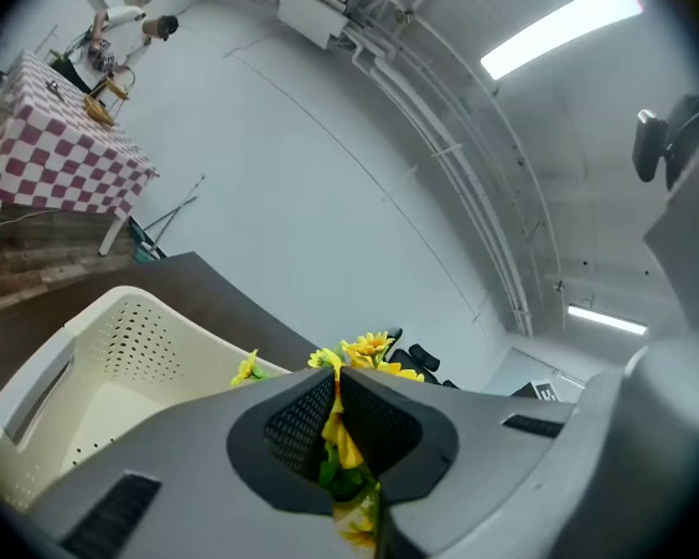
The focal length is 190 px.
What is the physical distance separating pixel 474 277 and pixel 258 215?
9.832 ft

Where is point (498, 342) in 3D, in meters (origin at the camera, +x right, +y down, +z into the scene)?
(3.082, 1.338, 3.212)

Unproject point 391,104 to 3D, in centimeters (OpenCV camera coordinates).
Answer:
(53.2, -212.8, 172.2)

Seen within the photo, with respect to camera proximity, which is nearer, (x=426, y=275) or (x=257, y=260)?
(x=257, y=260)

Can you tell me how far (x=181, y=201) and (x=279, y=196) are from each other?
969 millimetres

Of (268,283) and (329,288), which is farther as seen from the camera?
(329,288)

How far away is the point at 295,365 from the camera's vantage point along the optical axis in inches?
21.18

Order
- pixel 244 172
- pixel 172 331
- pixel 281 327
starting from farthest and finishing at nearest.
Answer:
pixel 244 172
pixel 281 327
pixel 172 331

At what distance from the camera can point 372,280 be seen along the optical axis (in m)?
2.036

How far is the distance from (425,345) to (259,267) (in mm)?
2331

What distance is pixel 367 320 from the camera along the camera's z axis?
2.100m

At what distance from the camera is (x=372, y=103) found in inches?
65.23

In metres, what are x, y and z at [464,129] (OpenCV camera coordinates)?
(1.557, -1.974, 1.834)

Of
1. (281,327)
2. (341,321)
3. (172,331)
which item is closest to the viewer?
(172,331)

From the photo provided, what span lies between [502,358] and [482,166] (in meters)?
3.460

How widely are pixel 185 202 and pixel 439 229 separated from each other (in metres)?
2.843

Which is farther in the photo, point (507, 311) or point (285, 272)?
point (507, 311)

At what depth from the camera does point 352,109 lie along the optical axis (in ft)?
5.290

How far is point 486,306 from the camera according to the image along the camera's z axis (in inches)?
111.21

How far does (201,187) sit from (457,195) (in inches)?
119.88

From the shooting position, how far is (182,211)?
1316 mm

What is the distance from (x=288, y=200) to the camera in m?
1.619

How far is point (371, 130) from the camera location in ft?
5.661
